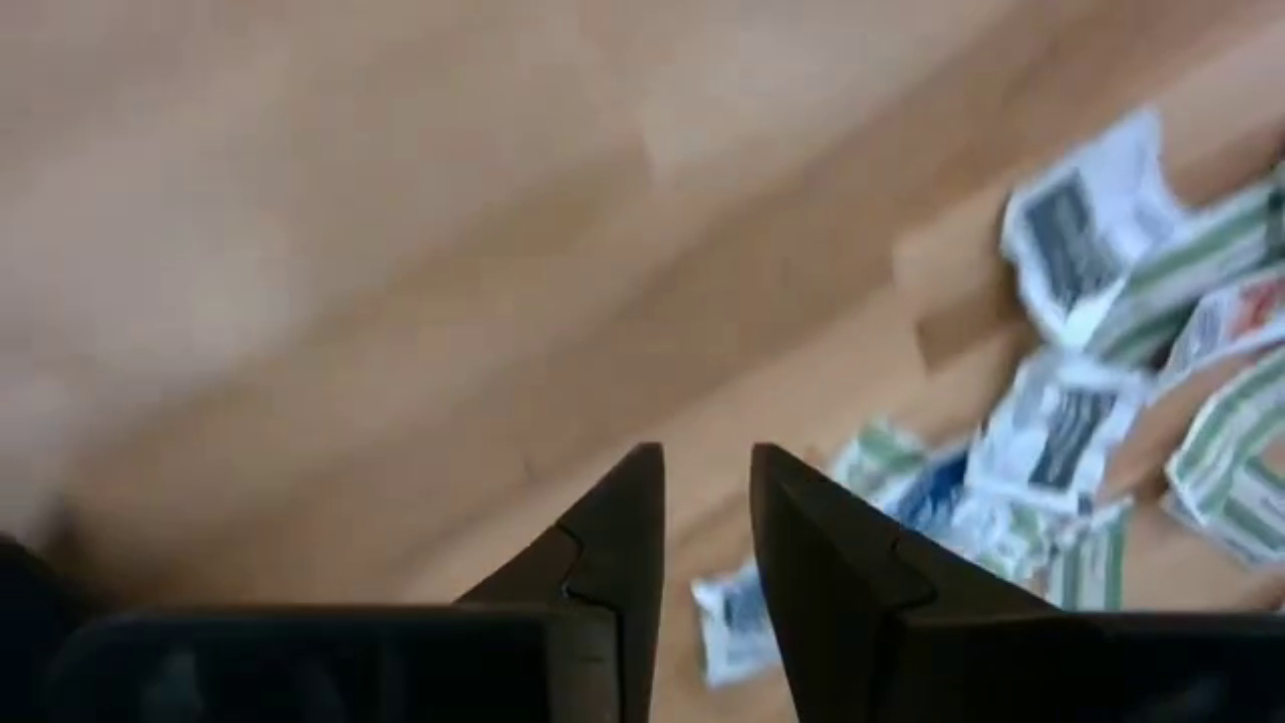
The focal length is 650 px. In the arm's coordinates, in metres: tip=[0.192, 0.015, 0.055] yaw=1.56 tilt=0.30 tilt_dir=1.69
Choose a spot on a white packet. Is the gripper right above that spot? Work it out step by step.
White packet: at (1095, 213)
Where the gripper would land: (616, 370)
Offset right in the image ≈ 0.138 m
Offset up in the image ≈ 0.036 m
Image right, in the arm's axes = (cos(yaw), sin(yaw)) = (cos(1.56), sin(1.56)) = (0.011, 1.000)
Image up, in the arm's axes = (-sin(yaw), cos(yaw)) = (-1.000, 0.011)
Move = offset right * image right + offset up * image up = 0.138 * (0.011, 1.000) + 0.036 * (-1.000, 0.011) = (-0.034, 0.138) m
Target = tip + move = (0.192, 0.015) + (-0.034, 0.138) = (0.158, 0.153) m
Length of the move = sqrt((-0.034)^2 + 0.138^2) = 0.142 m
Lined up (within 0.02 m)? 0.142 >= 0.02, so no
